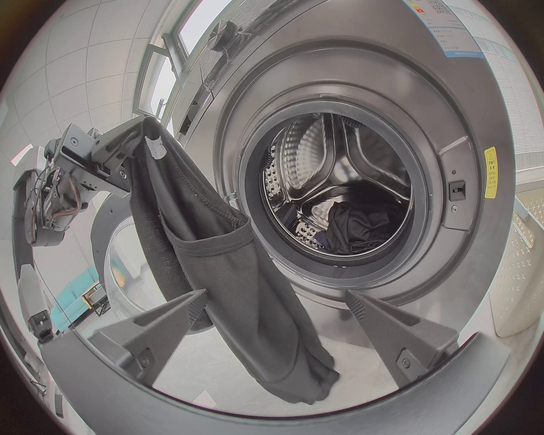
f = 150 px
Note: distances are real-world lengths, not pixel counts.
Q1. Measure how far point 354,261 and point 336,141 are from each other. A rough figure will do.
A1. 33 cm

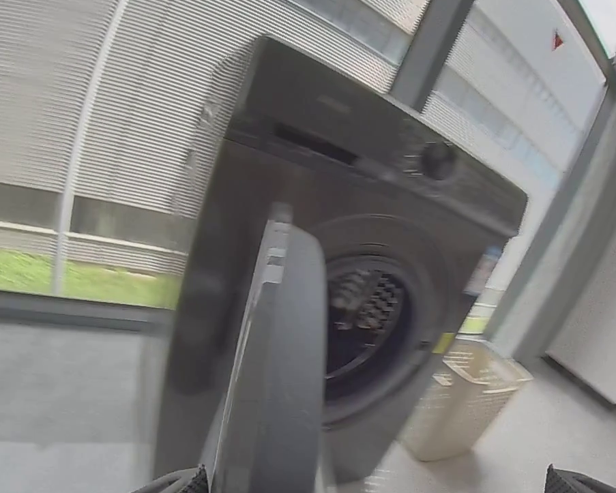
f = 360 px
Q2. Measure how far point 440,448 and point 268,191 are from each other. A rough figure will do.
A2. 98 cm

